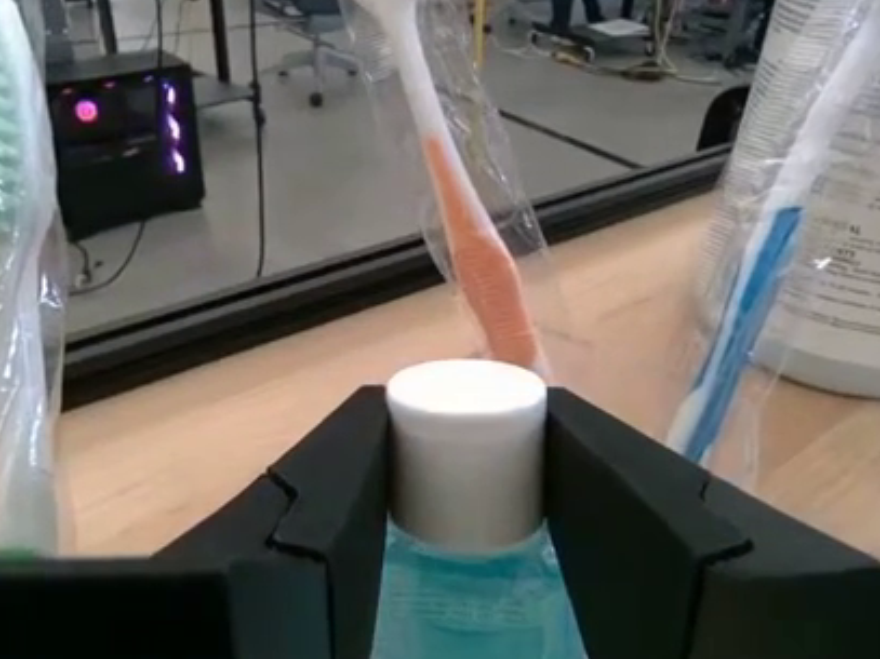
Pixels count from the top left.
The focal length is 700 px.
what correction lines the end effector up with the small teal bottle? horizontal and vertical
right: 0.1 inches and down: 1.0 inches

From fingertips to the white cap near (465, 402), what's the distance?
0.6 inches

